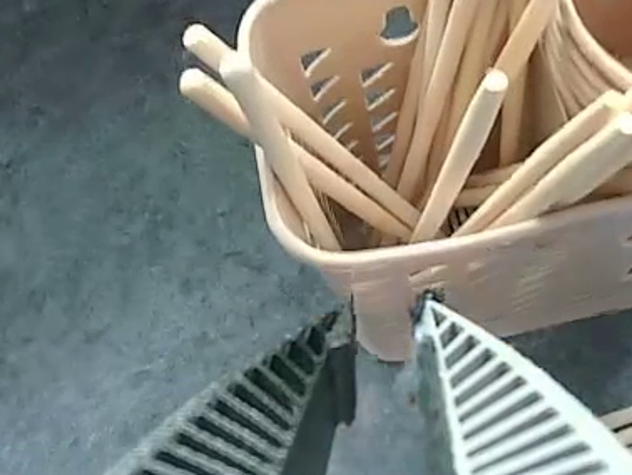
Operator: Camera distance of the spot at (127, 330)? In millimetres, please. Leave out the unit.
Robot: 328
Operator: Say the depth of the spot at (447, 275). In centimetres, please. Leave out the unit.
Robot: 18.5
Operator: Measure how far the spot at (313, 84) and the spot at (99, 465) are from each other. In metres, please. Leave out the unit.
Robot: 0.184
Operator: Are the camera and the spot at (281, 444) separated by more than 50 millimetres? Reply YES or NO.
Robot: YES.
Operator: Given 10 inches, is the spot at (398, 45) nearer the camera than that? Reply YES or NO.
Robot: YES.
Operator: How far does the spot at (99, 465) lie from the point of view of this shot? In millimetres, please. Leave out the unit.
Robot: 313
